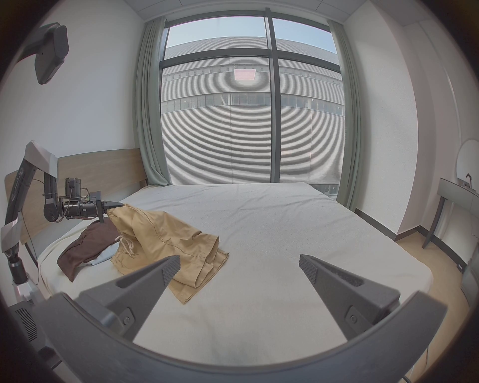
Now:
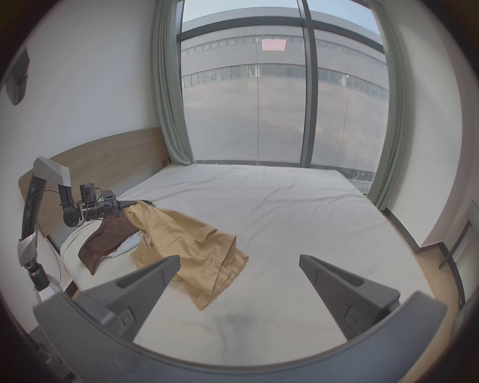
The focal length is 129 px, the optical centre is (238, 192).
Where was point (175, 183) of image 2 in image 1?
[153, 201]
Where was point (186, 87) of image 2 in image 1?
[164, 113]
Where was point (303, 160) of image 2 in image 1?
[272, 179]
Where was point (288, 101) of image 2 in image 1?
[255, 125]
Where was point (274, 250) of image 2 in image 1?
[251, 245]
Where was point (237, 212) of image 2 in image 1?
[214, 220]
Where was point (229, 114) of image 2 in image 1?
[204, 138]
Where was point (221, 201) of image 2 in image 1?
[198, 212]
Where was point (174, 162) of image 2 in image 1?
[151, 183]
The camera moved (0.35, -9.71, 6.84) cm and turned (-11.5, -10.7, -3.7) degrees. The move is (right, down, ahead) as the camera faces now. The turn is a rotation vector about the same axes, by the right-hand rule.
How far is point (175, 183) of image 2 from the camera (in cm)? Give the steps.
In image 1: (153, 201)
Lens distortion: too large to triangulate
Estimated depth ≈ 98.2 cm
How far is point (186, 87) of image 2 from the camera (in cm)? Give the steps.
In image 1: (164, 113)
Lens distortion: too large to triangulate
Estimated depth ≈ 113.9 cm
